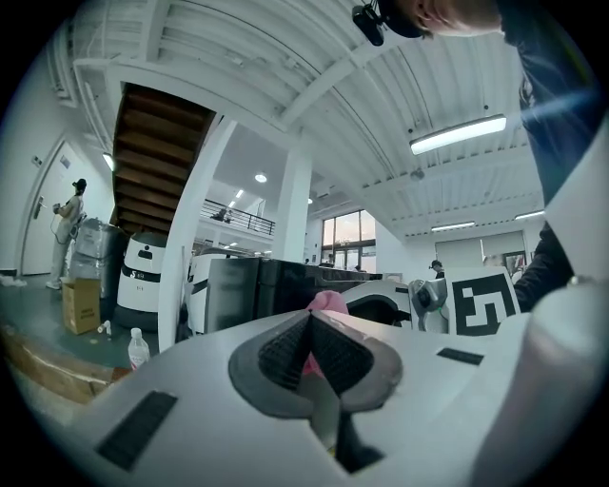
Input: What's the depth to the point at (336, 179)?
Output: The depth is 2176mm.
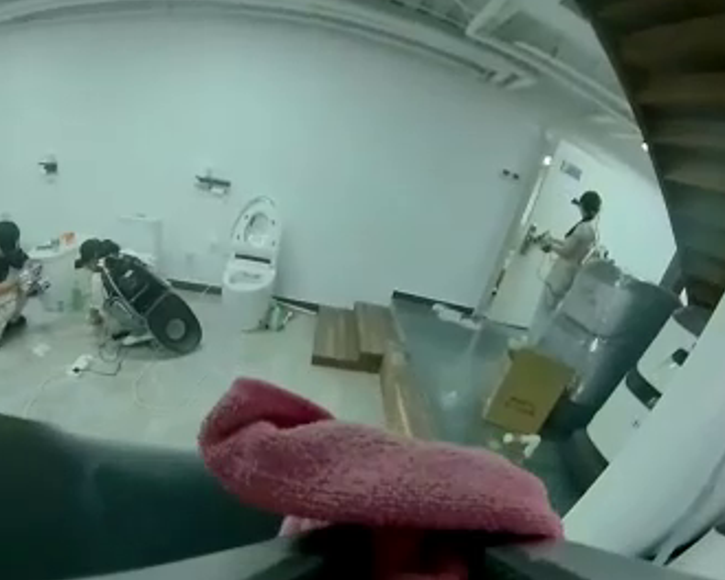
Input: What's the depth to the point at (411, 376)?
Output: The depth is 2178mm.
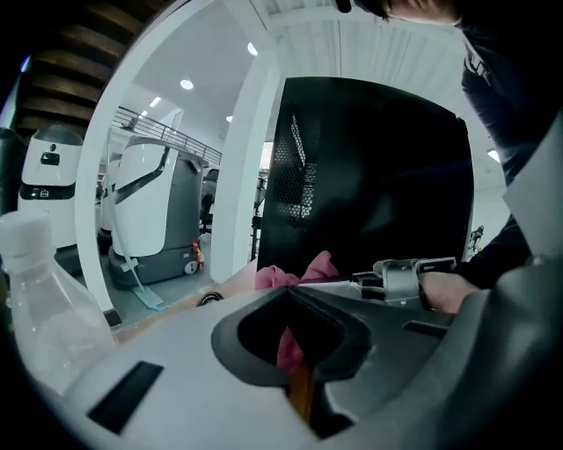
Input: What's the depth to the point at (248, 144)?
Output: The depth is 894mm.
